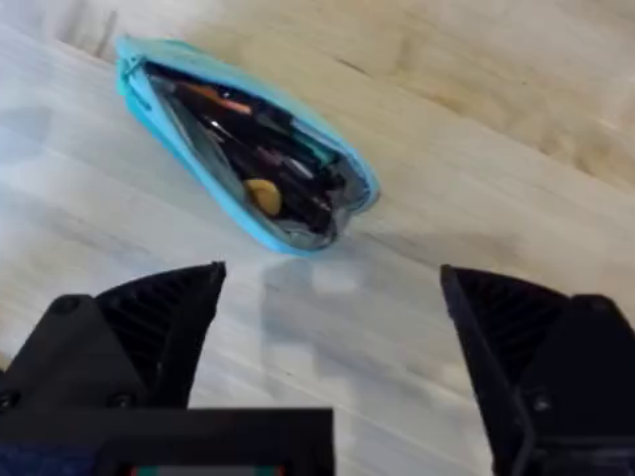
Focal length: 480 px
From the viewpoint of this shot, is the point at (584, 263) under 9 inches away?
no

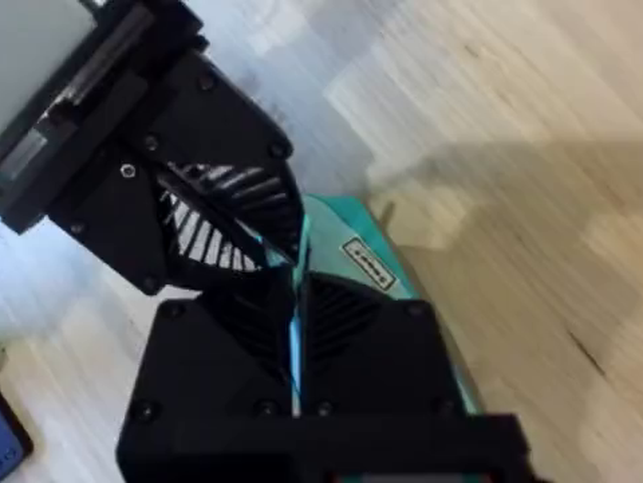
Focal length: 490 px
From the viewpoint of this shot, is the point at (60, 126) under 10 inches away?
yes

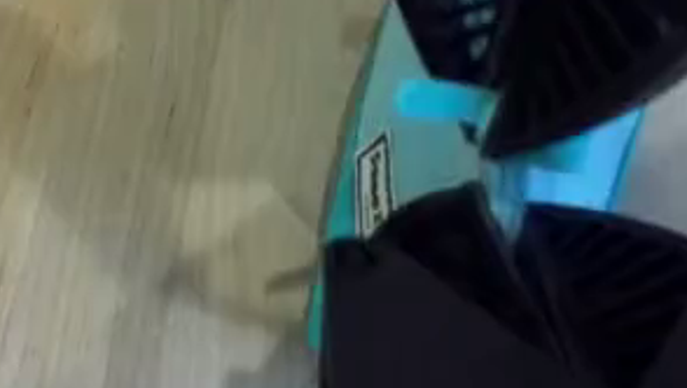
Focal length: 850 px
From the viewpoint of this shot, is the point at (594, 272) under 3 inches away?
no

